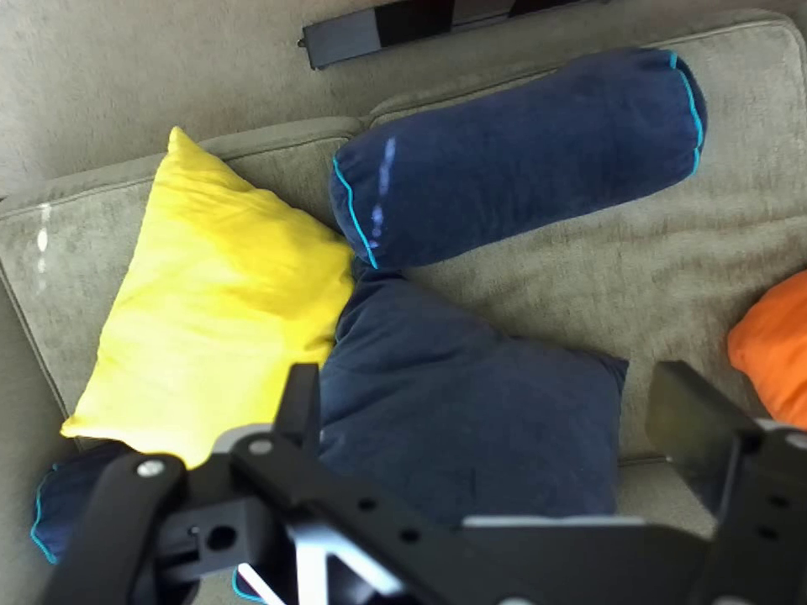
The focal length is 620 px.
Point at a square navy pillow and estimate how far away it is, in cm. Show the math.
Location: (471, 414)
Edge pixels: (326, 362), (616, 475)
Size in the image = √((616 − 326)² + (475 − 362)²) = 311 px
Actual size ≈ 36.4 cm
Distance from the camera = focal length × actual size ÷ size in the image = 620 × 36.4 ÷ 311 = 72.6 cm
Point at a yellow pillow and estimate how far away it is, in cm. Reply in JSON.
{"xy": [235, 291], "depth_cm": 73.6}
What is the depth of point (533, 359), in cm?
73.6
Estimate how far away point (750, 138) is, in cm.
78.3
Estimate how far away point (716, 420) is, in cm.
13.1
